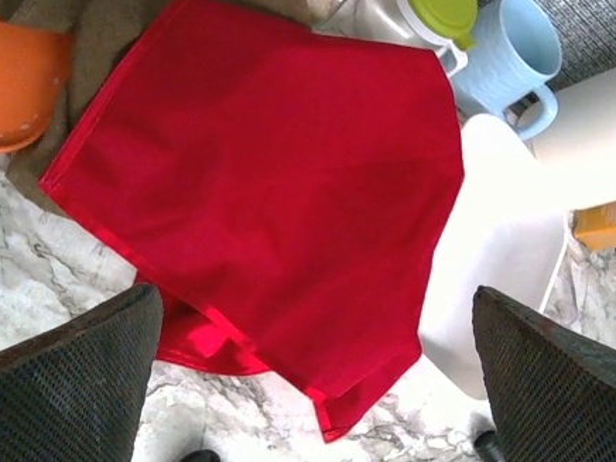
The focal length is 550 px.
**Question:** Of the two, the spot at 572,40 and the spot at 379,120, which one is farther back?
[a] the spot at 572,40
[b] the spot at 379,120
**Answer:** [a]

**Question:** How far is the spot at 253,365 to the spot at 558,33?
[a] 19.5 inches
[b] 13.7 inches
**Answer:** [a]

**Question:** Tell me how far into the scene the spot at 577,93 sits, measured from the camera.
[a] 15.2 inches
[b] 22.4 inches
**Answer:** [b]

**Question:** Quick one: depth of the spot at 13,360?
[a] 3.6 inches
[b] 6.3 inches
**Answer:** [a]

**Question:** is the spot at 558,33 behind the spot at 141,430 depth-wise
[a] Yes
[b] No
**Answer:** [a]

